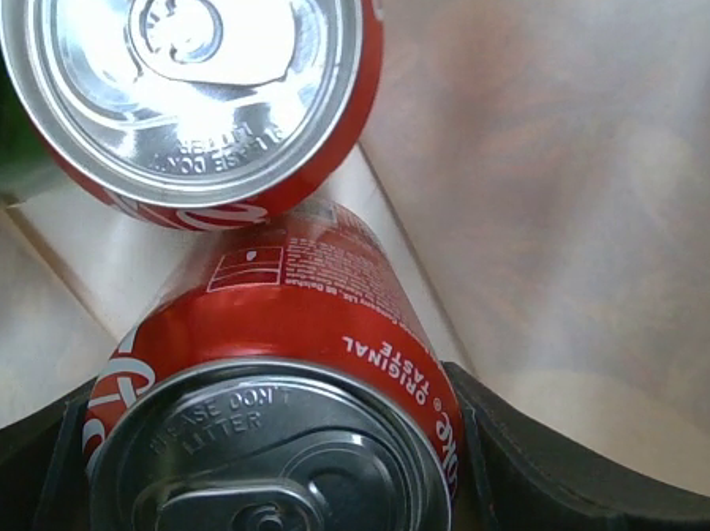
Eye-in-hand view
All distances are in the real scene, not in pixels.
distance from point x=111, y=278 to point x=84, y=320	1.7 centimetres
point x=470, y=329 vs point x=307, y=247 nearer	point x=307, y=247
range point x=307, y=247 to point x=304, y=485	4.6 centimetres
